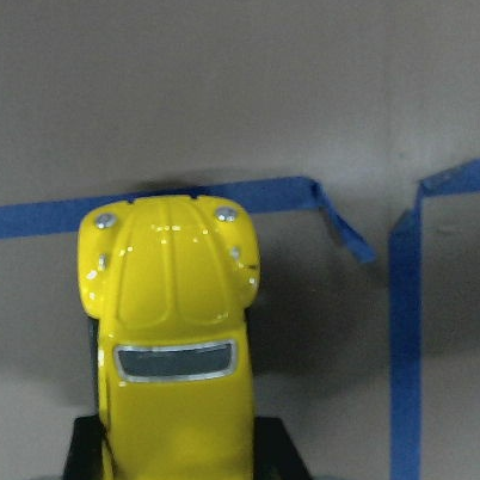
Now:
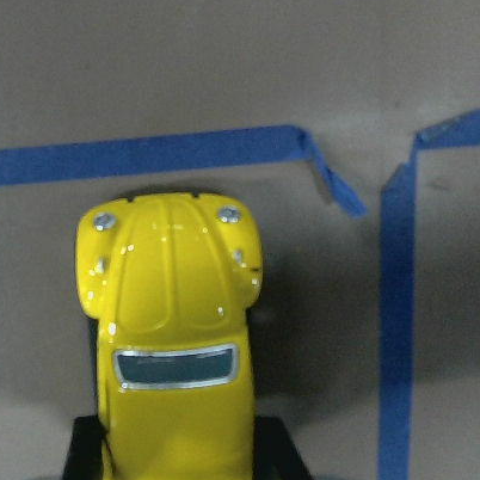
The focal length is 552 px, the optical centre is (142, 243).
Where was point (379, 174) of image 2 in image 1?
[386, 220]
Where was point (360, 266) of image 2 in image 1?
[369, 304]
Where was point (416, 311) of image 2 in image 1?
[422, 344]
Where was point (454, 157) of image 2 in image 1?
[457, 202]
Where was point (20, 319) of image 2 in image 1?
[55, 354]
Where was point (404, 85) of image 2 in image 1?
[408, 138]
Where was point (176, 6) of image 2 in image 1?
[195, 71]
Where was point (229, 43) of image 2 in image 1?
[245, 104]
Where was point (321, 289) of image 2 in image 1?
[333, 325]
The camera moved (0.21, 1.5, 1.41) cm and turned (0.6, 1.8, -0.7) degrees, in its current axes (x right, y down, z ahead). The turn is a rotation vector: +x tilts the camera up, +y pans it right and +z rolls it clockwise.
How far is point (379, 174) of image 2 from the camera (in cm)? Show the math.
Same point in image 1: (386, 220)
Lens distortion: small
With the camera's turn undone = (386, 220) rotated by (-0.6, -1.8, 0.7) degrees = (366, 229)
Disparity in y = 229 − 174 = 55 px
Pixels from centre = 229 − 243 = -14 px
Depth = (focal length × move down − pixels from centre × move ahead) ÷ disparity = (552 × 1.5 − (-14) × 1.41) ÷ 55 = (828 − (-19.74)) ÷ 55 = 847.74 ÷ 55 = 15.4 cm
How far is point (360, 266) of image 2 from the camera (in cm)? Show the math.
Same point in image 1: (369, 304)
Lens distortion: small
With the camera's turn undone = (369, 304) rotated by (-0.6, -1.8, 0.7) degrees = (348, 312)
Disparity in y = 312 − 266 = 46 px
Pixels from centre = 312 − 243 = 69 px
Depth = (focal length × move down − pixels from centre × move ahead) ÷ disparity = (552 × 1.5 − 69 × 1.41) ÷ 46 = (828 − 97.29) ÷ 46 = 730.71 ÷ 46 = 15.9 cm
